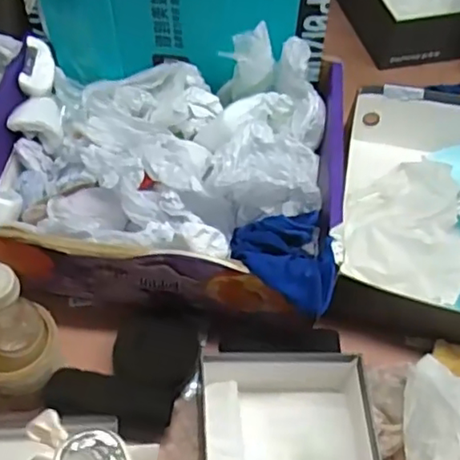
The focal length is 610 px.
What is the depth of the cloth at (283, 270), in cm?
58.6
